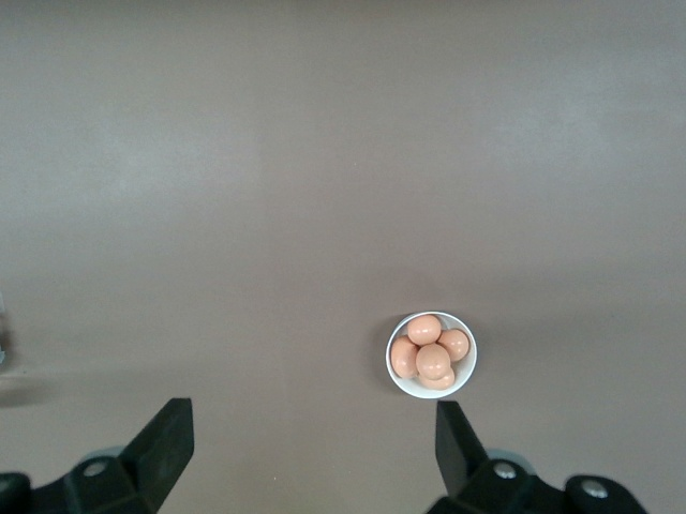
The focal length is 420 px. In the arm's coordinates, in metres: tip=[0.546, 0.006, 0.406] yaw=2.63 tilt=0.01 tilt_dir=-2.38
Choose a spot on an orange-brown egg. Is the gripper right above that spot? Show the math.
Orange-brown egg: at (403, 350)
Where the gripper would land: (334, 269)
Error right in the picture ≈ 0.089 m
Error up in the picture ≈ -0.103 m
Picture right, in the arm's axes = (cos(yaw), sin(yaw)) = (cos(2.63), sin(2.63)) = (-0.872, 0.490)
Picture up, in the arm's axes = (-sin(yaw), cos(yaw)) = (-0.490, -0.872)
Move = error right * picture right + error up * picture up = 0.089 * (-0.872, 0.490) + (-0.103) * (-0.490, -0.872) = (-0.027, 0.133) m
New position = tip + move = (0.546, 0.006) + (-0.027, 0.133) = (0.519, 0.139) m
Length of the move = sqrt((-0.027)^2 + 0.133^2) = 0.136 m
Lined up (within 0.02 m)? 0.136 >= 0.02, so no
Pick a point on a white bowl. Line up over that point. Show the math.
White bowl: at (463, 368)
Where the gripper would land: (334, 269)
Error right in the picture ≈ 0.170 m
Error up in the picture ≈ -0.132 m
Picture right, in the arm's axes = (cos(yaw), sin(yaw)) = (cos(2.63), sin(2.63)) = (-0.872, 0.490)
Picture up, in the arm's axes = (-sin(yaw), cos(yaw)) = (-0.490, -0.872)
Move = error right * picture right + error up * picture up = 0.170 * (-0.872, 0.490) + (-0.132) * (-0.490, -0.872) = (-0.084, 0.198) m
New position = tip + move = (0.546, 0.006) + (-0.084, 0.198) = (0.462, 0.204) m
Length of the move = sqrt((-0.084)^2 + 0.198^2) = 0.215 m
Lined up already (within 0.02 m)? 0.215 >= 0.02, so no
